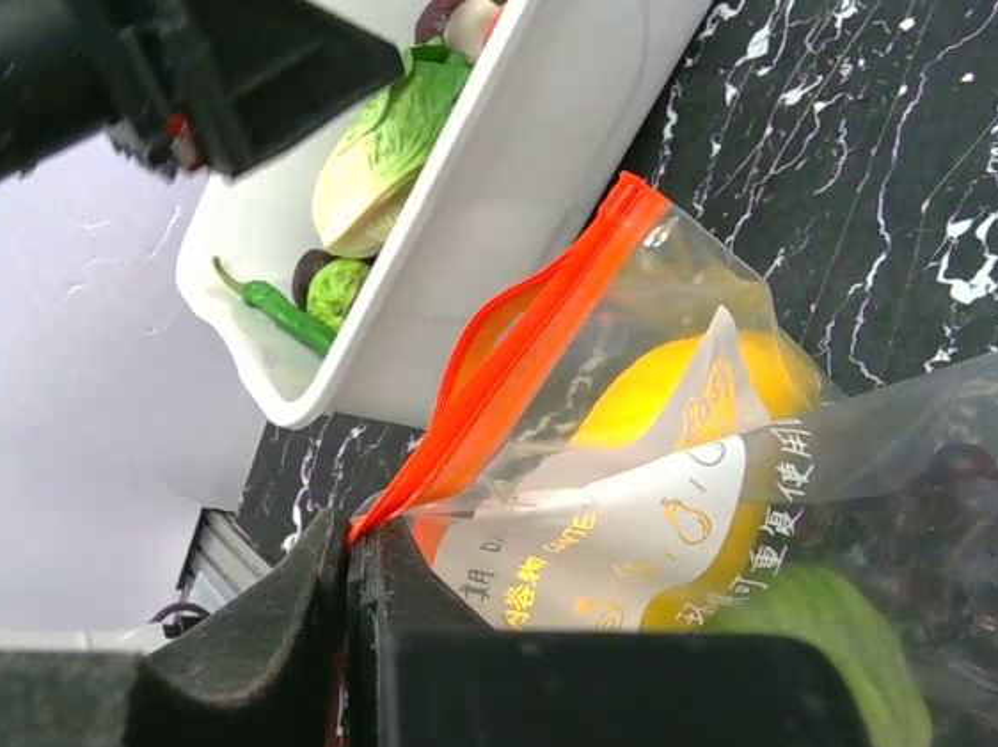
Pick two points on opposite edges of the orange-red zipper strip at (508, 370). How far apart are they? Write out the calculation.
Physical size: about 1.9 cm
Edge pixels: (461, 337), (537, 390)
Size in pixels = sqrt((537 - 461)^2 + (390 - 337)^2) = 93 px
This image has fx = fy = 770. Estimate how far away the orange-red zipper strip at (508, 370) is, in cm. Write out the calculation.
Depth = focal length * physical size / size in pixels = 770 * 1.9 / 93 = 15.7 cm
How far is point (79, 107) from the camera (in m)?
0.250
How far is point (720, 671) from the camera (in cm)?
3.3
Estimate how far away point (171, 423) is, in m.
0.796
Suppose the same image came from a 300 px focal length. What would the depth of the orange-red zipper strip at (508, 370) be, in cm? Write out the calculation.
Depth = focal length * physical size / size in pixels = 300 * 1.9 / 93 = 6.1 cm
